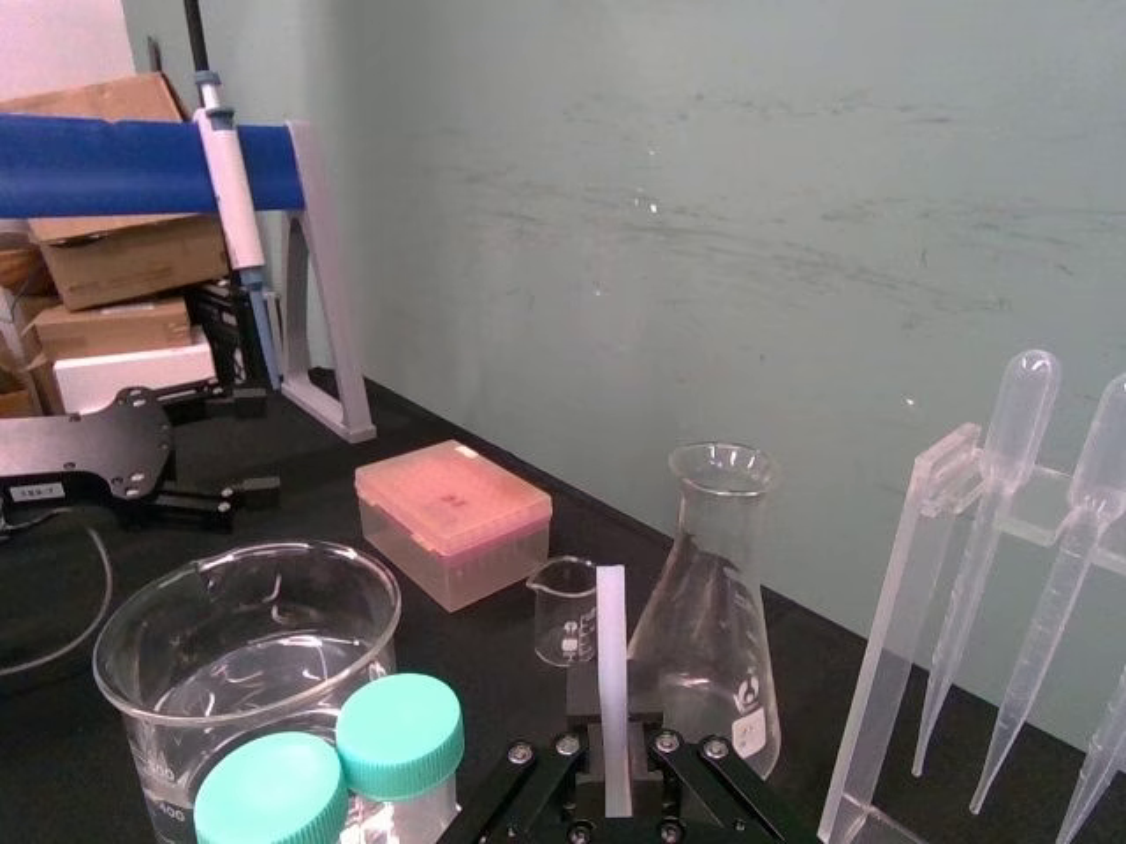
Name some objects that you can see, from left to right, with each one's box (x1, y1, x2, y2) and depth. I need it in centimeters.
- brown cardboard box: [0, 74, 229, 309], 155.7 cm
- brown cardboard box: [32, 299, 190, 360], 148.9 cm
- white box: [53, 327, 215, 413], 149.8 cm
- small glass beaker: [93, 542, 401, 844], 26.4 cm
- teal-capped bottle: [194, 731, 348, 844], 16.6 cm
- teal-capped bottle: [336, 673, 464, 844], 18.2 cm
- pink plastic box: [355, 440, 552, 612], 41.3 cm
- small glass beaker: [526, 556, 596, 666], 39.4 cm
- glass Erlenmeyer flask: [630, 443, 781, 777], 29.0 cm
- clear acrylic pipette rack: [818, 424, 1126, 844], 20.3 cm
- plastic transfer pipette: [913, 350, 1059, 775], 18.7 cm
- plastic transfer pipette: [969, 375, 1126, 814], 18.4 cm

